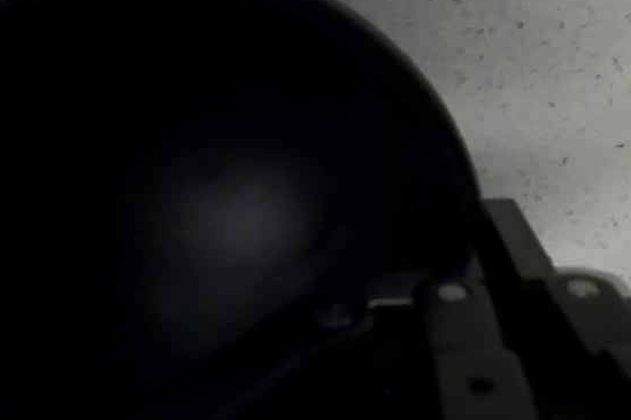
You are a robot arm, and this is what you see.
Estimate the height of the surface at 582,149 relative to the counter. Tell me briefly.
It's 0.00 metres up.

